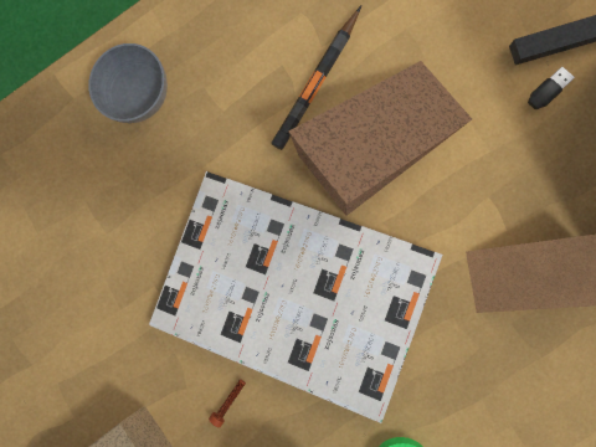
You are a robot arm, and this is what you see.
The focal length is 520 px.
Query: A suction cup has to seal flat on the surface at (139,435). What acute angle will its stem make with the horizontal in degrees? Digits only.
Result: 0
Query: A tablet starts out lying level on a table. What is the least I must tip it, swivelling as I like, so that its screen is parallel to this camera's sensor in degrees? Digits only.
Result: 7
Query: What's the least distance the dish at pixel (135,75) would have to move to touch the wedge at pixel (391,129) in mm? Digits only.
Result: 115
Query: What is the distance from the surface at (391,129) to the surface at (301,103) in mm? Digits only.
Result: 78
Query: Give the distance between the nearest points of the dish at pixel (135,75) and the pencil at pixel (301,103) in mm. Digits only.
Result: 93
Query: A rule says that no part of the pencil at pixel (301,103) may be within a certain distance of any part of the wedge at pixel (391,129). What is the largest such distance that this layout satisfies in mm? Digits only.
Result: 13
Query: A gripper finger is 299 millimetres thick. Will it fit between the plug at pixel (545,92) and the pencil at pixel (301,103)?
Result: nope
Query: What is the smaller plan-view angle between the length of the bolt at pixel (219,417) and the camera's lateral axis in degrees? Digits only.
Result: 56
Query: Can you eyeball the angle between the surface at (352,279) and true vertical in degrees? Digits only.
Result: 90
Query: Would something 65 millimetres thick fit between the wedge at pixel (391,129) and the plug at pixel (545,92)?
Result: nope
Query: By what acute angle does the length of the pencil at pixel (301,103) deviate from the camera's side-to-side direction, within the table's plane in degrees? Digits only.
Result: 59
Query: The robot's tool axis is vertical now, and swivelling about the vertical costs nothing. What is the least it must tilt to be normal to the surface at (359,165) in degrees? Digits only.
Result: 33
